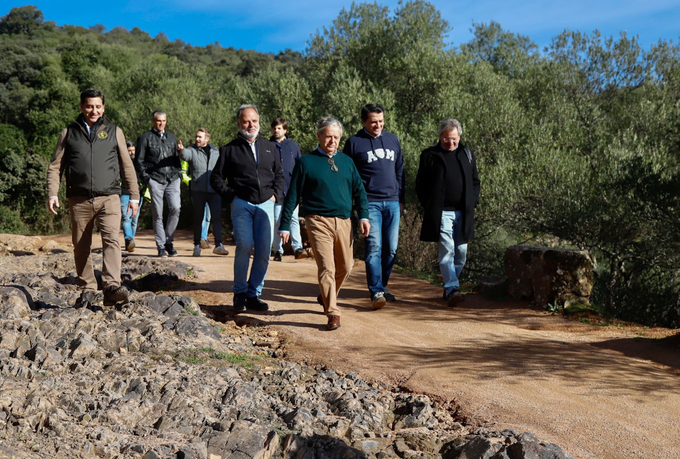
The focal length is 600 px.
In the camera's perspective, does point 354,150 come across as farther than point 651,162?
No

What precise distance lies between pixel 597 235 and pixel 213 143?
12.3 m

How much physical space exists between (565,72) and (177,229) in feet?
47.0

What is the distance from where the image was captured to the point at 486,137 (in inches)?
632

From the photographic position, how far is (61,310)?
5.59m

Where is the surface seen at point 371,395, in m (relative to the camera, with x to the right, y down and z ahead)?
(0.23, 1.20, 4.29)

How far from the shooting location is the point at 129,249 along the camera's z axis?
34.2 feet

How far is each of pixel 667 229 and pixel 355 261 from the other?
6943 mm

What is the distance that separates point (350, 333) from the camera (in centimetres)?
584

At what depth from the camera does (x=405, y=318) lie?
657 cm

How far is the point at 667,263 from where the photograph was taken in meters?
13.3

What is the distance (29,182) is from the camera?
19.1 m

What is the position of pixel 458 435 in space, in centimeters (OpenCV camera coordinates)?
(74, 129, 373)

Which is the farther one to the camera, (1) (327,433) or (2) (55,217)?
(2) (55,217)

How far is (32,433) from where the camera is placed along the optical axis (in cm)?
322

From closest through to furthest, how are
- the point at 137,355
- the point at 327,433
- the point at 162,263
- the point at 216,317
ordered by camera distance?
the point at 327,433 → the point at 137,355 → the point at 216,317 → the point at 162,263

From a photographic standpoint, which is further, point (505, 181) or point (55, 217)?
point (55, 217)

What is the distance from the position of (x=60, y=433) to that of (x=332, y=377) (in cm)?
198

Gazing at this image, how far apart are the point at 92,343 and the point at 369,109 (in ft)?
12.5

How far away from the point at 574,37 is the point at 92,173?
19.5 m

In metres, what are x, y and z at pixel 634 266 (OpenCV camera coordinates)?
(6.85, 0.86, 13.86)

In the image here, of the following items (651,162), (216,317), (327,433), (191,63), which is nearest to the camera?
(327,433)

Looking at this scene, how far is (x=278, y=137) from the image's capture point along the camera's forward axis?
9164mm
